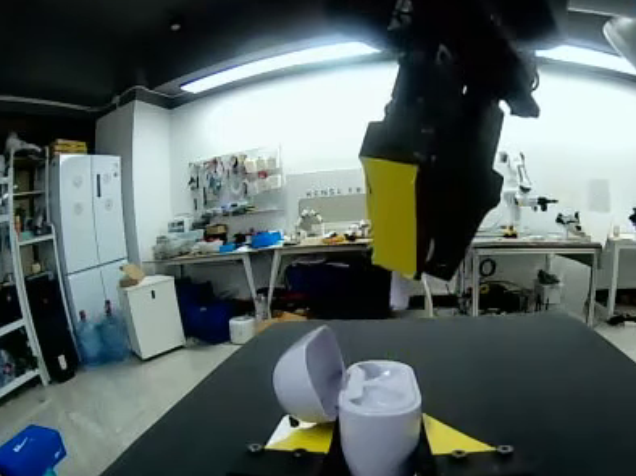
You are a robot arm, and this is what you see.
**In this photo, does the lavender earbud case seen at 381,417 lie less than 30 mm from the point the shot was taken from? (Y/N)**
N

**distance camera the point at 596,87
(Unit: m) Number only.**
2.31

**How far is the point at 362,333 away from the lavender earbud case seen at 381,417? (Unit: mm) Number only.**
580

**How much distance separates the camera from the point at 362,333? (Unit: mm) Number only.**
642

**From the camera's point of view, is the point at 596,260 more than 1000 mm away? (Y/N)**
Y

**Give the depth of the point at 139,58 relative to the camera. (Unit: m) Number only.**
2.79

